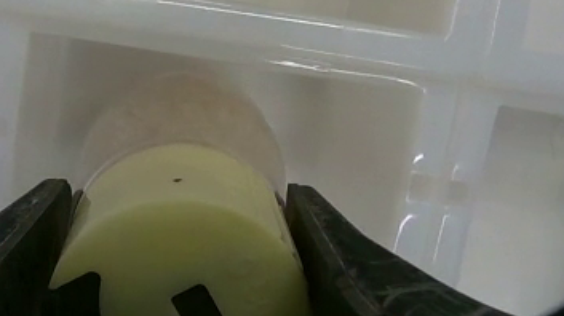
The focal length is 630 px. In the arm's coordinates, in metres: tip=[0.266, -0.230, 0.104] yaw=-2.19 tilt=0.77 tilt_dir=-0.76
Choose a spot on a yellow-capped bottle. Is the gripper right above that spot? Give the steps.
Yellow-capped bottle: pixel (182, 297)
Spot straight below the gripper: (179, 197)
Offset right in the image ≈ -0.004 m
Offset up in the image ≈ -0.007 m
Image right, in the arm's axes = (cos(yaw), sin(yaw)) = (cos(-2.19), sin(-2.19)) = (-0.580, -0.814)
Image up, in the arm's axes = (-sin(yaw), cos(yaw)) = (0.814, -0.580)
Move = offset right × image right + offset up × image up = -0.004 × (-0.580, -0.814) + (-0.007) × (0.814, -0.580) = (-0.003, 0.007) m
New position = tip + move = (0.266, -0.230) + (-0.003, 0.007) = (0.263, -0.223) m
Distance to move = √((-0.003)² + 0.007²) = 0.008 m
Lined up (within 0.02 m)? 0.008 < 0.02, so yes
